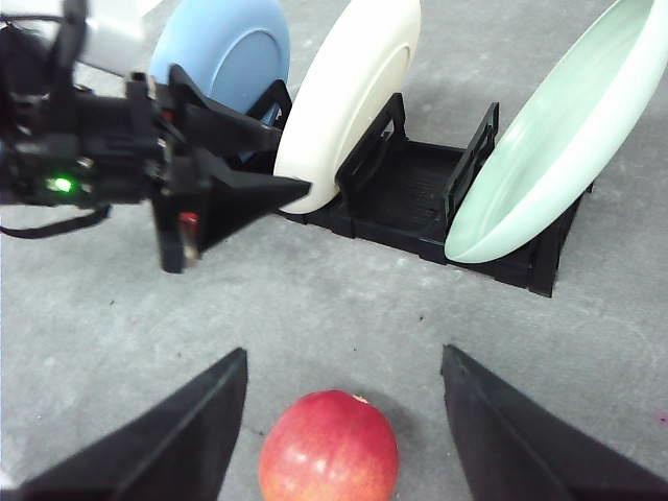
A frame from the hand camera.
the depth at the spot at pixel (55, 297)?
49cm

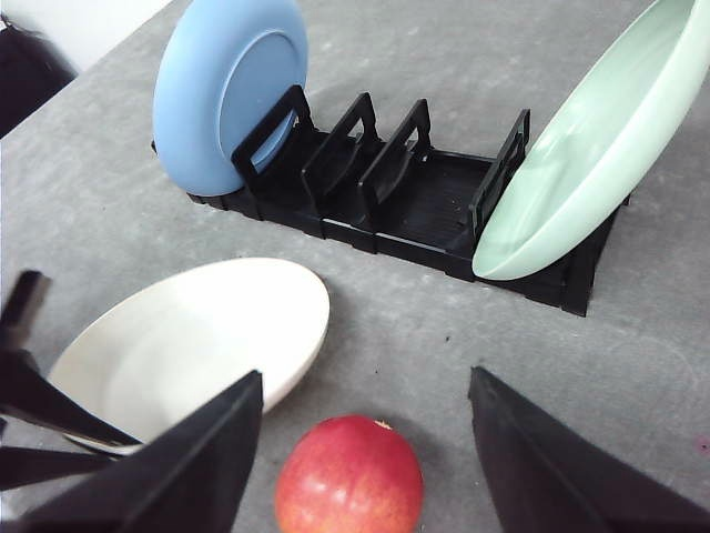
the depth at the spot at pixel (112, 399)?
35cm

